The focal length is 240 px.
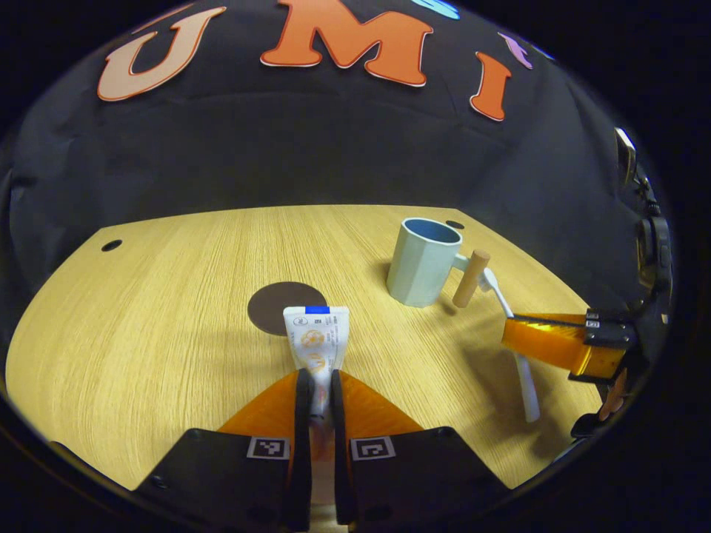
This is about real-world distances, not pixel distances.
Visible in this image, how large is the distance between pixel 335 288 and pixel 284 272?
0.239ft

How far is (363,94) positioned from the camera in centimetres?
37.4

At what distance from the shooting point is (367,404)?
99 millimetres

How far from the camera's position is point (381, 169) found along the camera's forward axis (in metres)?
0.525

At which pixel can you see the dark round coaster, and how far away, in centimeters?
(275, 304), 24.2 centimeters

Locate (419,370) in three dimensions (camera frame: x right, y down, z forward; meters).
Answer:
(0.064, 0.109, 0.195)

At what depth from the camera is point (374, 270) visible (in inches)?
12.95

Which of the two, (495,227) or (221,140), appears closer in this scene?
(221,140)

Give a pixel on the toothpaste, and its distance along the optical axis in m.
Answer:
[316, 338], 0.142 m

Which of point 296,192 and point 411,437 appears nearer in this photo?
point 411,437

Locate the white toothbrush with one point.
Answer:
(526, 385)

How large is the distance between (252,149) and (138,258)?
336 millimetres

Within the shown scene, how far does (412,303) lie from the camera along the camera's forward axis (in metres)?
0.269

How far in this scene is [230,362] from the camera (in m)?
0.170

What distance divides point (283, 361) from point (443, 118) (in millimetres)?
652

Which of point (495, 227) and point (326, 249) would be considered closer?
point (326, 249)

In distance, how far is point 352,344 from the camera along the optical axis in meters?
0.213

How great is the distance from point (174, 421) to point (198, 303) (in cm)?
16.1

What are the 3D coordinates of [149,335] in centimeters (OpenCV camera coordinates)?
(-21.2, 8.4, 16.4)

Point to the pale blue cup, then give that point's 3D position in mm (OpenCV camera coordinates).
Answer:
(424, 260), at (71, -7, 235)

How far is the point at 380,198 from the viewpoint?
0.583 meters
